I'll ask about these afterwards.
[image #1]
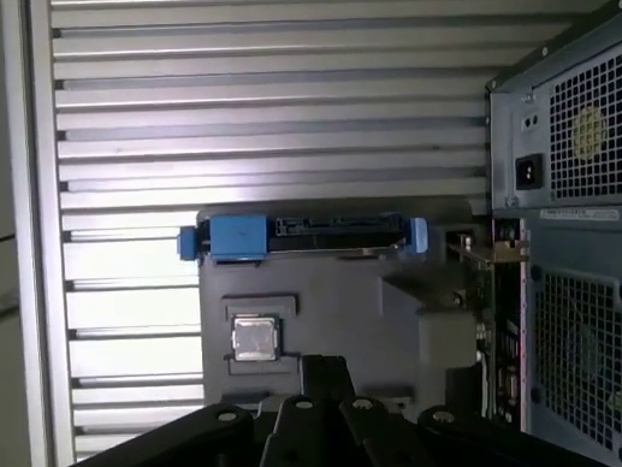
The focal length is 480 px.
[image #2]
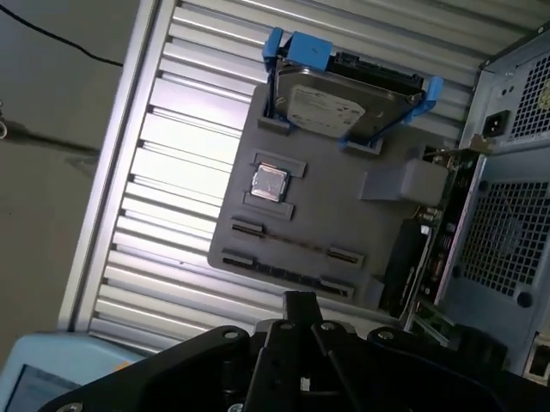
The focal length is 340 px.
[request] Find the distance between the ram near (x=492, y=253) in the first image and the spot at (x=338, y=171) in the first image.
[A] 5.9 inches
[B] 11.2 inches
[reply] [A]
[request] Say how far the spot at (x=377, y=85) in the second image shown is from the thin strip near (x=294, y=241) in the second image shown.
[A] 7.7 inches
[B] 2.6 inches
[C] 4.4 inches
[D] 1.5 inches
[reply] [A]
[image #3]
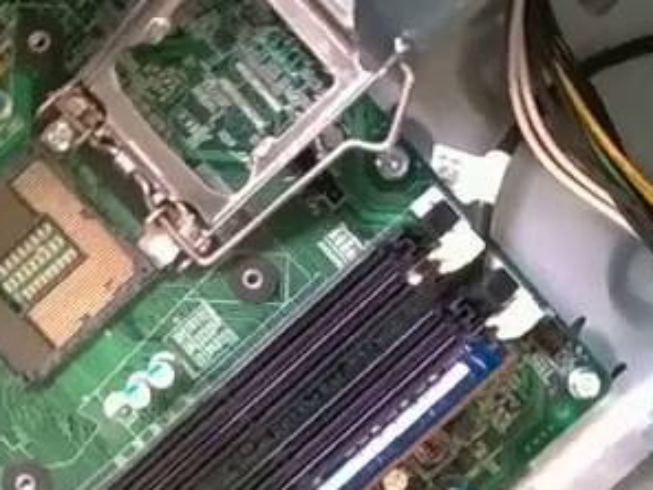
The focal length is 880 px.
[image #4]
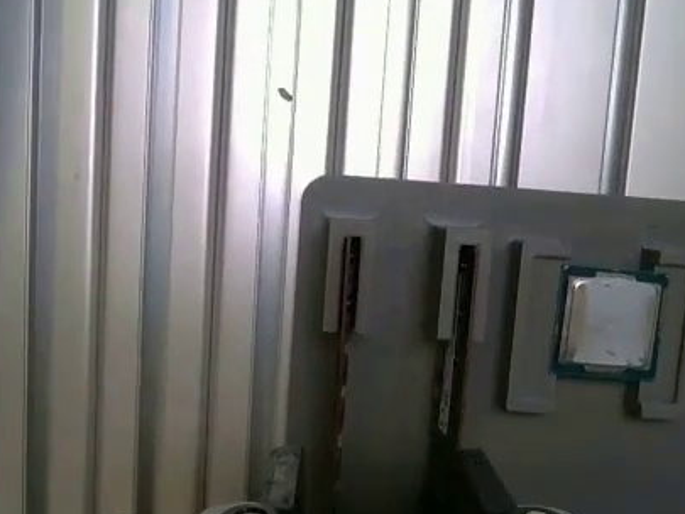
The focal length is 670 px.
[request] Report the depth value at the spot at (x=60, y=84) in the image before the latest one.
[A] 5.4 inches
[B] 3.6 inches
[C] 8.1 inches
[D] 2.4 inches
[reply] [C]
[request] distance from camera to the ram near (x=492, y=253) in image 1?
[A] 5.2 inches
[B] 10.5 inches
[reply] [B]
